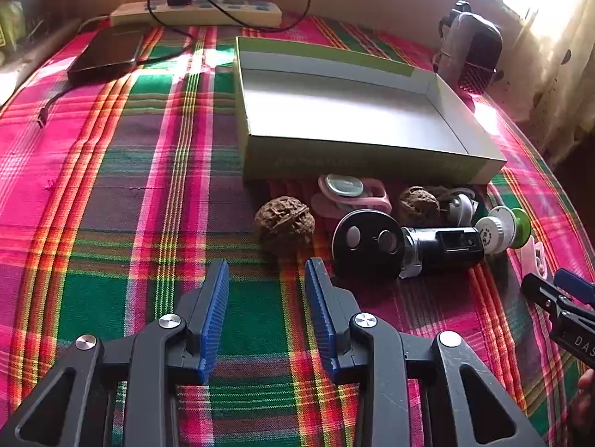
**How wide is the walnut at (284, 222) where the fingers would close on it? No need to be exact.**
About 29 millimetres

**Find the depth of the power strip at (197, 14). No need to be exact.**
About 337 millimetres

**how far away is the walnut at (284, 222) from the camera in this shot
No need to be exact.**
About 131 millimetres

